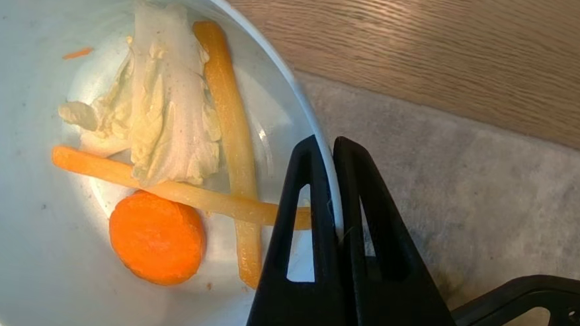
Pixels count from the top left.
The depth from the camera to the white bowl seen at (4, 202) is 5.4 in.
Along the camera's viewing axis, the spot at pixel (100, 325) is 5.5 in out.
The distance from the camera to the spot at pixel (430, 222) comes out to 29.6 in.
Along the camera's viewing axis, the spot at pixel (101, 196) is 6.2 in out.
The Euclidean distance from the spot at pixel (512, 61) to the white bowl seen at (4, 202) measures 28.8 in.
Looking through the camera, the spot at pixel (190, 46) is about 5.0 in away.
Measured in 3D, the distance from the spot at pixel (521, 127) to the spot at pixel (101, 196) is 28.3 in.
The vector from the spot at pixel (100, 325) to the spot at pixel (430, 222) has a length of 27.1 in.
